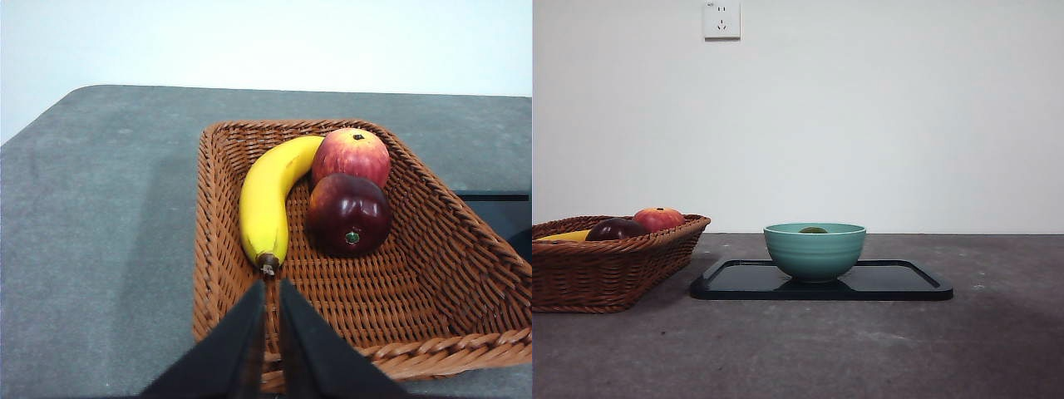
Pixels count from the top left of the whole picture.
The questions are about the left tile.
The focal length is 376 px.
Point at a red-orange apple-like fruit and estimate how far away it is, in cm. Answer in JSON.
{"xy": [353, 155], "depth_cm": 32.1}
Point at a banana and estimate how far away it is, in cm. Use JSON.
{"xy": [268, 200], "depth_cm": 28.9}
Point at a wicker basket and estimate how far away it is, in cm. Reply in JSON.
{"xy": [432, 250], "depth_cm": 28.1}
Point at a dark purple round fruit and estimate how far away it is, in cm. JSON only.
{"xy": [349, 213], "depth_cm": 27.4}
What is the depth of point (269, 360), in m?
0.169
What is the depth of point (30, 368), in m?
0.221
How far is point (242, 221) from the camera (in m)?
0.274
